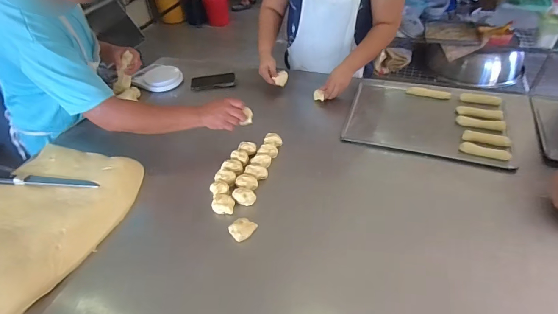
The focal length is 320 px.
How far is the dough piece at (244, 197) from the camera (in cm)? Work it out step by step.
Endpoints: (232, 196), (256, 196)
Actual span ≈ 6.0 cm
Span in pixels = 256 − 232 = 24 px
Distance = focal length × actual span ÷ span in pixels = 320 × 6.0 ÷ 24 = 80.0 cm
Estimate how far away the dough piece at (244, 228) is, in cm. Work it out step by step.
Endpoints: (236, 241), (255, 222)
Actual span ≈ 6.0 cm
Span in pixels = √((255 − 236)² + (241 − 222)²) = 27 px
Distance = focal length × actual span ÷ span in pixels = 320 × 6.0 ÷ 27 = 71.1 cm
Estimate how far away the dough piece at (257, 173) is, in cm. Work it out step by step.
Endpoints: (245, 168), (268, 175)
Actual span ≈ 6.4 cm
Span in pixels = √((268 − 245)² + (175 − 168)²) = 24 px
Distance = focal length × actual span ÷ span in pixels = 320 × 6.4 ÷ 24 = 85.3 cm
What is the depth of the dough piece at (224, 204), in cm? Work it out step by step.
Endpoints: (211, 204), (235, 204)
Actual span ≈ 5.9 cm
Span in pixels = 235 − 211 = 24 px
Distance = focal length × actual span ÷ span in pixels = 320 × 5.9 ÷ 24 = 78.7 cm
